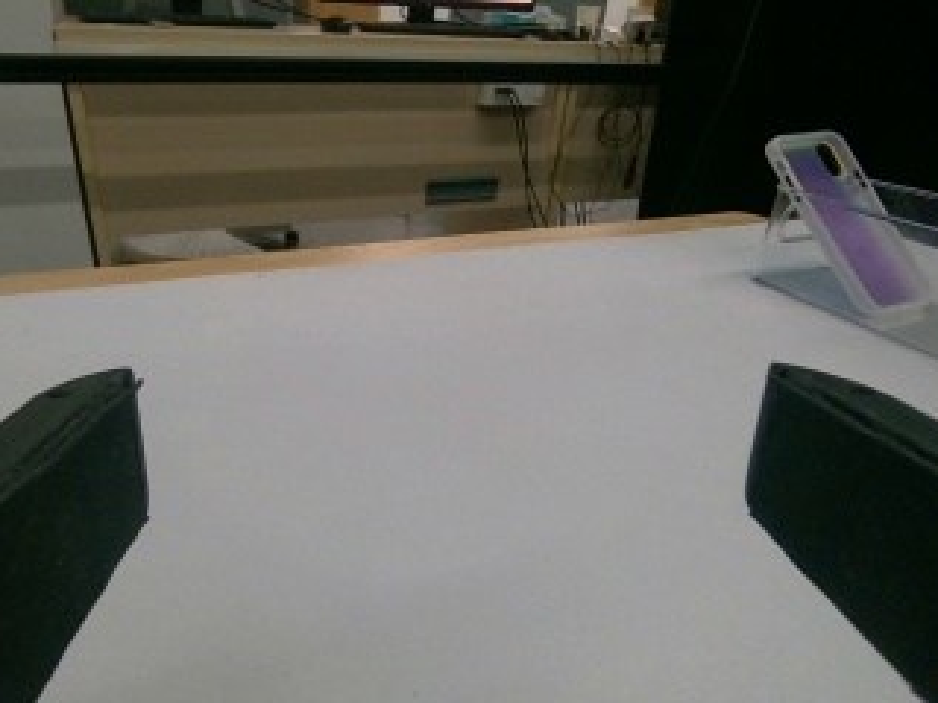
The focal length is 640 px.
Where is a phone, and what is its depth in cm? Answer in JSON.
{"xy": [836, 203], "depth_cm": 44.3}
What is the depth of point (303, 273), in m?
0.462
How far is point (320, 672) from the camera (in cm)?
18.6
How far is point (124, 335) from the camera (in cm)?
36.7
